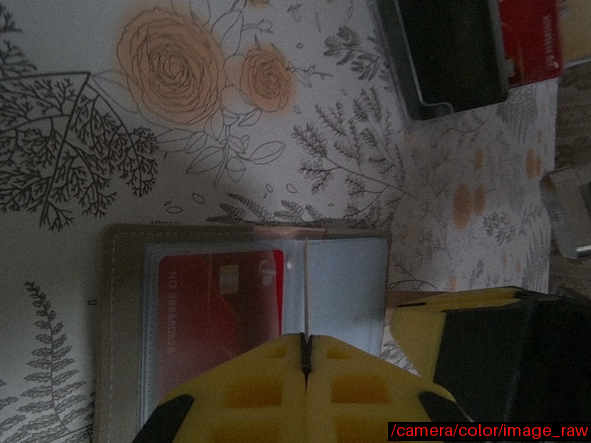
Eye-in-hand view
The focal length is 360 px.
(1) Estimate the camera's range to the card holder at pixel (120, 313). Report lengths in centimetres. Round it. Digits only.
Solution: 12
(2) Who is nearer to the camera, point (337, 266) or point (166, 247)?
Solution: point (166, 247)
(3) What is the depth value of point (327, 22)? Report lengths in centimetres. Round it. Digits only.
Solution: 18
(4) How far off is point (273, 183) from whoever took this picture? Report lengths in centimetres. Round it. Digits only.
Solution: 16
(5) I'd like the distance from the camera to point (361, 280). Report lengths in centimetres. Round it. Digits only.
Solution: 19
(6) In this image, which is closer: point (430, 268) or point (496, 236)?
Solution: point (430, 268)
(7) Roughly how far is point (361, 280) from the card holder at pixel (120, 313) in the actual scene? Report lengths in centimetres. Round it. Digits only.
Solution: 12
